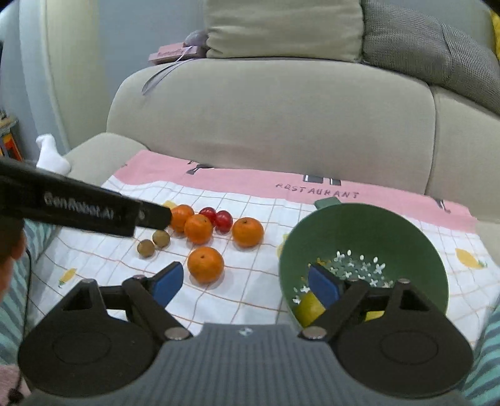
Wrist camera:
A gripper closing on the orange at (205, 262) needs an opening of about 1.9 inches.
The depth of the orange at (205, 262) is 11.2 inches.
